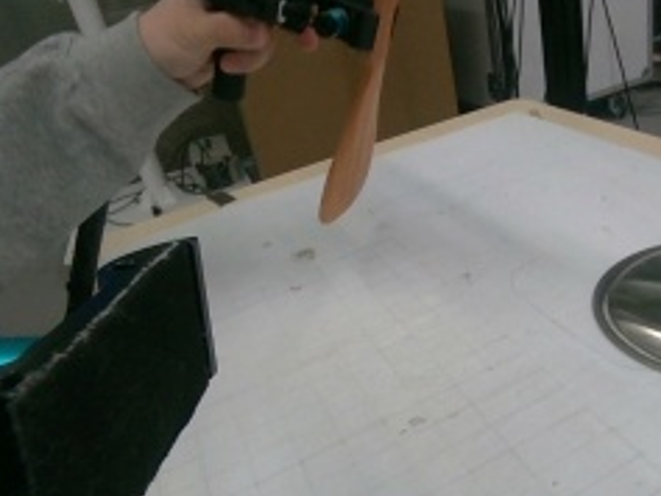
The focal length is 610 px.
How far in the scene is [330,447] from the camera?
1.093 ft

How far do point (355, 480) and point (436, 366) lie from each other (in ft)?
0.293

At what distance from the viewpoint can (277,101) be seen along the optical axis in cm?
214.1

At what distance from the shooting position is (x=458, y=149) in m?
0.676

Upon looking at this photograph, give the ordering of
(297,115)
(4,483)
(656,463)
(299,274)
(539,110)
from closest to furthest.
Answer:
(4,483), (656,463), (299,274), (539,110), (297,115)

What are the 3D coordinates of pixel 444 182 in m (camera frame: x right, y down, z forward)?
(0.117, -0.067, 0.608)

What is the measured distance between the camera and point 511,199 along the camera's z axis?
0.537 meters

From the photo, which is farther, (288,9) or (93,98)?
(93,98)

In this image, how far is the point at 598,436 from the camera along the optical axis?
11.24 inches

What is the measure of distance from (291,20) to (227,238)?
279 mm

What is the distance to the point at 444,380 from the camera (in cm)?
35.2

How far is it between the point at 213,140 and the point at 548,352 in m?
2.563

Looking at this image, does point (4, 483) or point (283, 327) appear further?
point (283, 327)

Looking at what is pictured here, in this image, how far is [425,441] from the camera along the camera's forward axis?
31.6cm

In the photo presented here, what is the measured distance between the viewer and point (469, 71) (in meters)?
2.699

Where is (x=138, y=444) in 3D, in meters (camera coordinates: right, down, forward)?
(-0.022, 0.023, 0.077)

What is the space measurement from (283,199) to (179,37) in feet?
0.883

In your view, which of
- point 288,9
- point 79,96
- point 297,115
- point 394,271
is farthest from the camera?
point 297,115

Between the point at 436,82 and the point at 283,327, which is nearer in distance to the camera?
the point at 283,327

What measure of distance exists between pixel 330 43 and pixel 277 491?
1.981 meters

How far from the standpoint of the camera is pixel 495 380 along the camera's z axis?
340 mm

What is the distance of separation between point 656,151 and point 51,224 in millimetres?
520

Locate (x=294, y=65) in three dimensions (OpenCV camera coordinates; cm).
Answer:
(-11.6, -62.5, 210.6)
